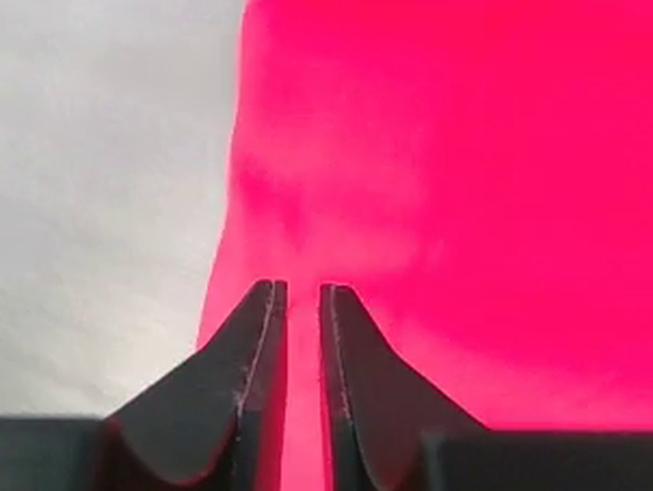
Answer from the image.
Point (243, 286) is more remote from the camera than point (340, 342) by 16.8 cm.
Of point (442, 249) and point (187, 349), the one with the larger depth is point (187, 349).
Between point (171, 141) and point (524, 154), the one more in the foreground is point (524, 154).
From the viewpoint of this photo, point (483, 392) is 25.2 cm away.
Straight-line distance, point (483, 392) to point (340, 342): 14.9 cm.
